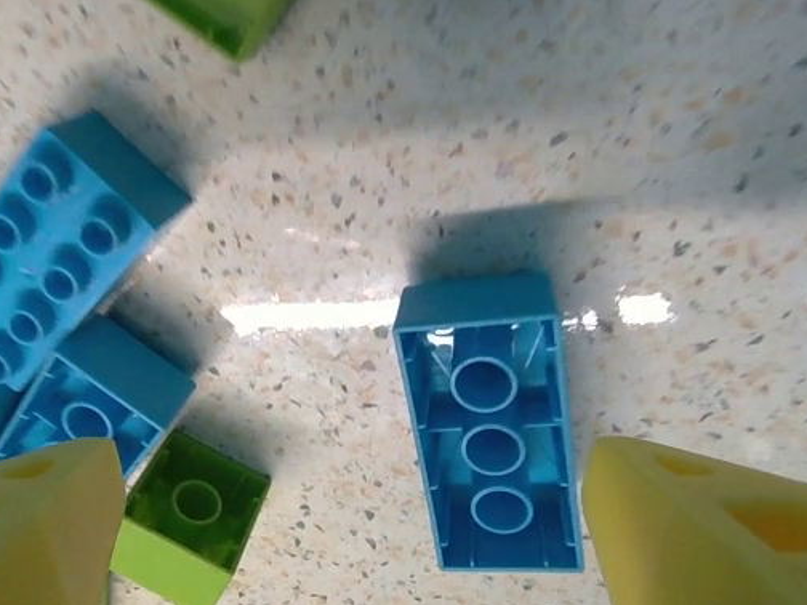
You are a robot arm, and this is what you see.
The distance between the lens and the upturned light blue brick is 5.1 inches.
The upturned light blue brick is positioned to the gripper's right.
